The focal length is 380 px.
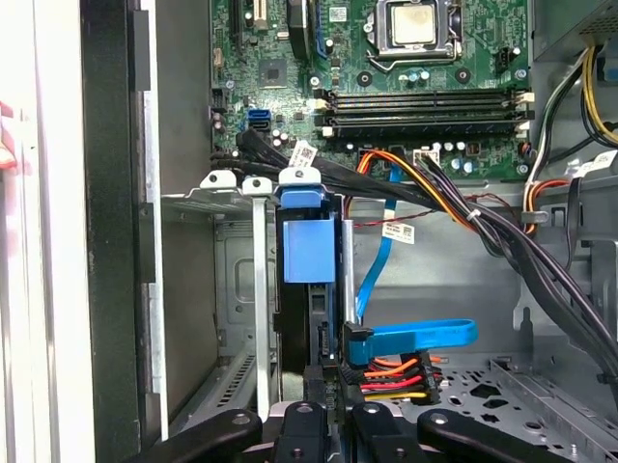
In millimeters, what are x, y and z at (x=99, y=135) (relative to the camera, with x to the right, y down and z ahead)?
(-80, -39, 146)

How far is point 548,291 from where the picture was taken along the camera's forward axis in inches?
7.62

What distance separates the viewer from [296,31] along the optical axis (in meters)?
0.24

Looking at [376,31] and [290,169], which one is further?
[376,31]

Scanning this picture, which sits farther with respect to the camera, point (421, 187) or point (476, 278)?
point (476, 278)

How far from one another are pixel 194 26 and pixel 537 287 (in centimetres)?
27.5

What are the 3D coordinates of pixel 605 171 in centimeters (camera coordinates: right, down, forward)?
(16.8, -3.7, 21.2)

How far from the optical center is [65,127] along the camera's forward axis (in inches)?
12.95

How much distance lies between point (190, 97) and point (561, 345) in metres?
0.31

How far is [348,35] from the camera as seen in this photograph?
297 millimetres

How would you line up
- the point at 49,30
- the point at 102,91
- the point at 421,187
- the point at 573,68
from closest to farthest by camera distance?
the point at 102,91 < the point at 421,187 < the point at 573,68 < the point at 49,30

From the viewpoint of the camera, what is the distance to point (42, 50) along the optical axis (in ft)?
1.08

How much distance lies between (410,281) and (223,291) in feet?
0.51

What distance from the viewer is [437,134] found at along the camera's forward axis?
0.948ft

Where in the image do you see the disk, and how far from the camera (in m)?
(309, 251), 0.160 m

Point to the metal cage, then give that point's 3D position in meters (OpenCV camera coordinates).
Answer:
(233,191), at (-0.032, -0.020, 0.166)

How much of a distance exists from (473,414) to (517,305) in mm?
77

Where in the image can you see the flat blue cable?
[425, 338]

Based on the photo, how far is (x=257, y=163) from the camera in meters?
0.25

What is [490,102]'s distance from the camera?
11.20 inches
